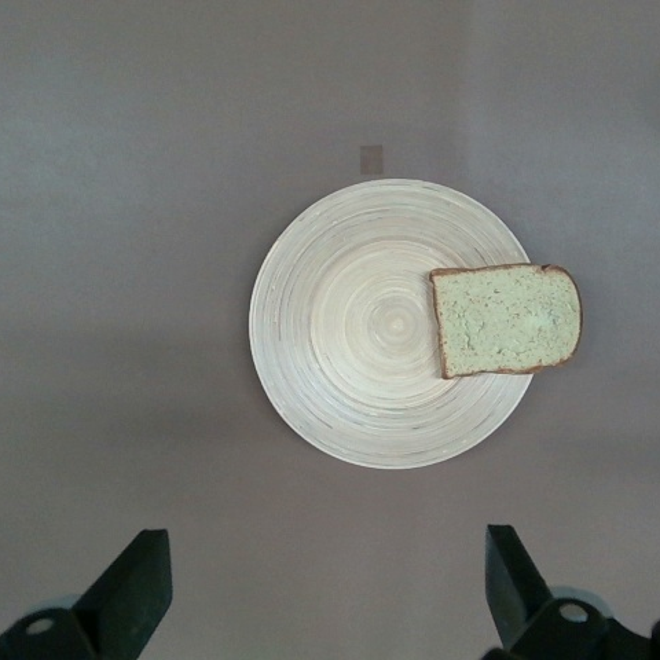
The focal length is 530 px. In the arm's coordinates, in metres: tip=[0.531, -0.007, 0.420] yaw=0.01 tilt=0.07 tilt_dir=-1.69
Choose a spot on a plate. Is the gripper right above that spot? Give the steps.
Plate: pixel (360, 365)
Spot straight below the gripper: (359, 331)
Error right in the picture: about 0.002 m
Error up in the picture: about -0.037 m
Picture right, in the arm's axes = (cos(yaw), sin(yaw)) = (cos(0.01), sin(0.01)) = (1.000, 0.010)
Picture up, in the arm's axes = (-sin(yaw), cos(yaw)) = (-0.010, 1.000)
Move = error right * picture right + error up * picture up = 0.002 * (1.000, 0.010) + (-0.037) * (-0.010, 1.000) = (0.002, -0.037) m
Goal = tip + move = (0.531, -0.007) + (0.002, -0.037) = (0.533, -0.044) m
Distance to move = sqrt(0.002^2 + (-0.037)^2) = 0.037 m
Lined up (within 0.02 m)? 0.037 >= 0.02, so no
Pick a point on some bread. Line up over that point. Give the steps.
Bread: pixel (503, 318)
Spot straight below the gripper: (359, 331)
Error right in the picture: about 0.146 m
Error up in the picture: about 0.018 m
Picture right, in the arm's axes = (cos(yaw), sin(yaw)) = (cos(0.01), sin(0.01)) = (1.000, 0.010)
Picture up, in the arm's axes = (-sin(yaw), cos(yaw)) = (-0.010, 1.000)
Move = error right * picture right + error up * picture up = 0.146 * (1.000, 0.010) + 0.018 * (-0.010, 1.000) = (0.146, 0.019) m
Goal = tip + move = (0.531, -0.007) + (0.146, 0.019) = (0.677, 0.012) m
Distance to move = sqrt(0.146^2 + 0.019^2) = 0.147 m
Lined up already (within 0.02 m)? 0.147 >= 0.02, so no
